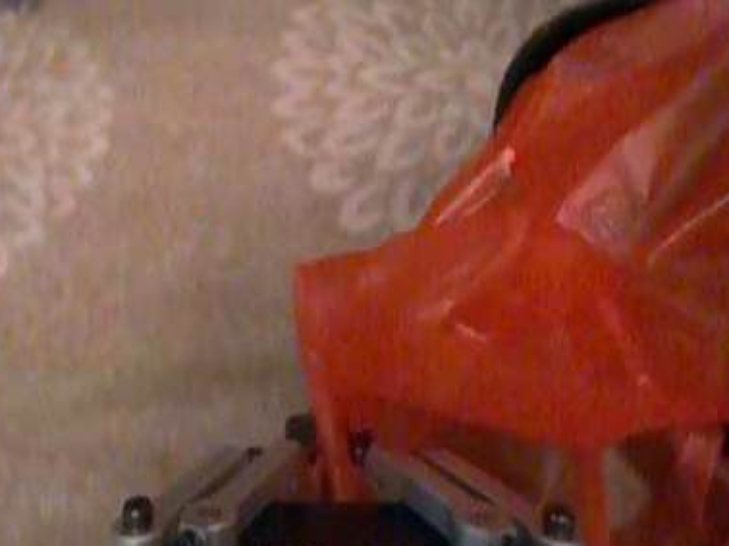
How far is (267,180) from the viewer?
0.591 m

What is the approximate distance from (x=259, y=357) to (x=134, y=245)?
0.143 meters

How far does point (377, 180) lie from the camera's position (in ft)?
1.990

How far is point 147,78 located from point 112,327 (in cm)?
24.3

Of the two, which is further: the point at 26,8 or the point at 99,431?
the point at 26,8

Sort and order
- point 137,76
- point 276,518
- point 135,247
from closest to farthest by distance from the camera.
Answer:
point 276,518 → point 135,247 → point 137,76

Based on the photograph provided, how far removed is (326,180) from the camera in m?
0.600

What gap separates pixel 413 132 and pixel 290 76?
142 millimetres

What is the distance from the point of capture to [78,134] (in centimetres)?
59.4

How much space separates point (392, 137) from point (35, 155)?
1.155ft

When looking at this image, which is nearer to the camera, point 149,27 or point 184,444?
point 184,444

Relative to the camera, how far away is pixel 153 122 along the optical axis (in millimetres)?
613

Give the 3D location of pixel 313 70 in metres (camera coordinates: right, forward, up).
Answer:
(-0.057, 0.678, 0.166)

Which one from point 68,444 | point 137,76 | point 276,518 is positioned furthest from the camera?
point 137,76

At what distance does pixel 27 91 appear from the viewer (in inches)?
24.31

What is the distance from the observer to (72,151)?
583 mm

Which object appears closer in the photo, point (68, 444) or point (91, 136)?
point (68, 444)

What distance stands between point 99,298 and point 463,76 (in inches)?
16.61

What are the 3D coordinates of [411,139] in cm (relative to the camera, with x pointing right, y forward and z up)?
(4.6, 63.8, 10.1)

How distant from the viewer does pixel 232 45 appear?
2.248 feet

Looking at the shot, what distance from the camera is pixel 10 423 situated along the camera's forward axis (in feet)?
1.458

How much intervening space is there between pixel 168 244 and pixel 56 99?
0.660 ft

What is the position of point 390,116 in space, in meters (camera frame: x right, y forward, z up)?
(0.025, 0.652, 0.122)
